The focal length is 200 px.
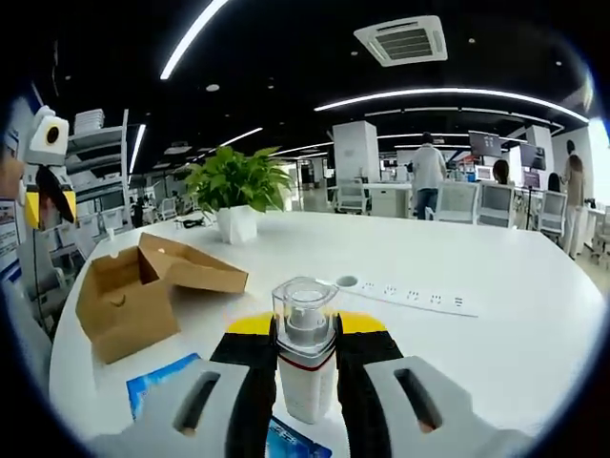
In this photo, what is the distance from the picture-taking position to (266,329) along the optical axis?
0.084m

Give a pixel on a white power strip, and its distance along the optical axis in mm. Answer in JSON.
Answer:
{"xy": [410, 296], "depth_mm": 289}

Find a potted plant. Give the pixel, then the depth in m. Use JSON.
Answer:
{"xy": [234, 186], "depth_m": 0.600}

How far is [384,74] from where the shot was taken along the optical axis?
2.488 meters

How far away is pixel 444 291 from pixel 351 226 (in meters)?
0.498

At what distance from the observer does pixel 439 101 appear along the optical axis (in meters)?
3.336

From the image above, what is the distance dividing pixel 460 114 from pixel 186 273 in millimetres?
6311

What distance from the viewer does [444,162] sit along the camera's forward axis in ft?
6.595

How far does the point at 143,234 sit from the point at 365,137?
5757mm

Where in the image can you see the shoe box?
[133,291]

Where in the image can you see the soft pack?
[141,387]

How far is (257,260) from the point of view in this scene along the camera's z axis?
1.677 ft

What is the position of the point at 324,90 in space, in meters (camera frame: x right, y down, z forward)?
(0.344, -2.579, 3.199)

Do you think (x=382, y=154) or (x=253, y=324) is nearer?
(x=253, y=324)

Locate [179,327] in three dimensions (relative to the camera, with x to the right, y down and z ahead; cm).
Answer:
(-20.1, 16.2, 24.1)

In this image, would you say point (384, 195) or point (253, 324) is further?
point (384, 195)

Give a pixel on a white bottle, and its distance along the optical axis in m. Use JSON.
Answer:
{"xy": [305, 352], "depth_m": 0.082}

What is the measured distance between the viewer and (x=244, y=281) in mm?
336

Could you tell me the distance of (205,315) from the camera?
281 millimetres

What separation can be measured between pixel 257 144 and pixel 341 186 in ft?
12.183

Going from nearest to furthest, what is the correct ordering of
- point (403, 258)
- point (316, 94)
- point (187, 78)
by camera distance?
point (403, 258)
point (187, 78)
point (316, 94)

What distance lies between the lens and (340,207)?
3399 mm
